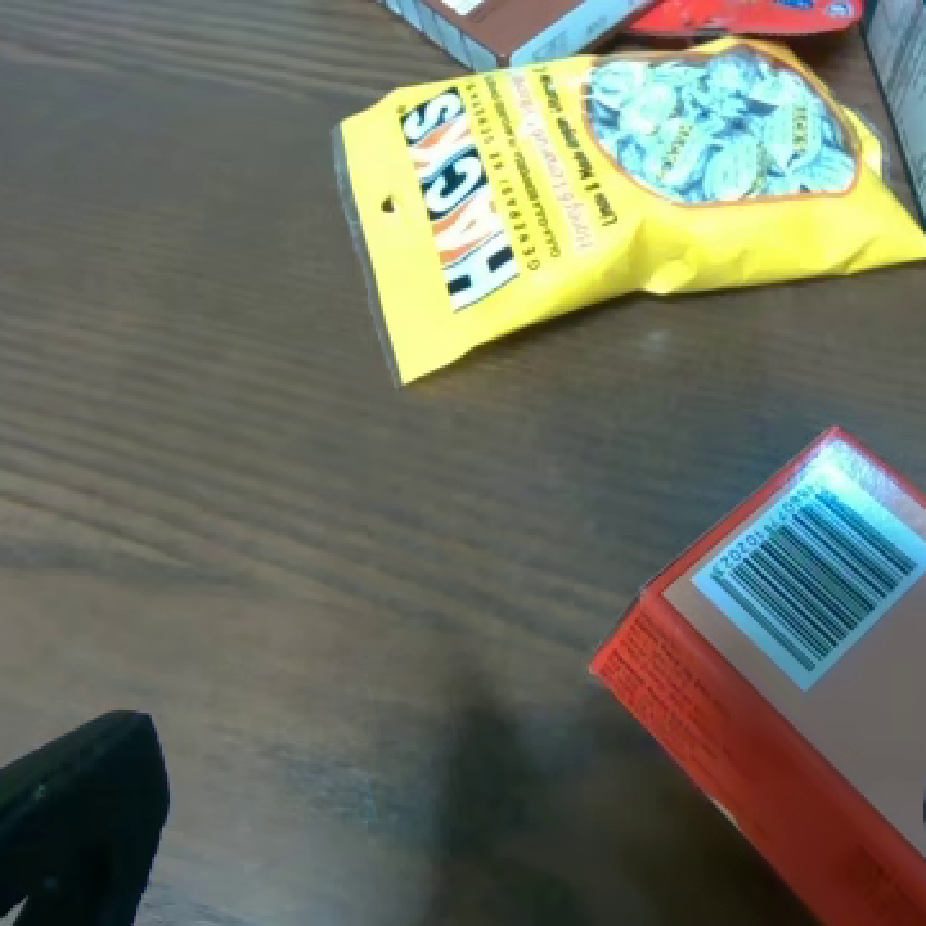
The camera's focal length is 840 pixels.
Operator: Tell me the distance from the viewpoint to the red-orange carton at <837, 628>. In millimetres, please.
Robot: 154 millimetres.
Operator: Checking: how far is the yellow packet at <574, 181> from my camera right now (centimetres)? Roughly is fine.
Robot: 24 centimetres.
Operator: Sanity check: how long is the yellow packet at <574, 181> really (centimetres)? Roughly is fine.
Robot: 16 centimetres.
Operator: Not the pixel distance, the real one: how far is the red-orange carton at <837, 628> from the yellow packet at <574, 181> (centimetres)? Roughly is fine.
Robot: 15 centimetres.
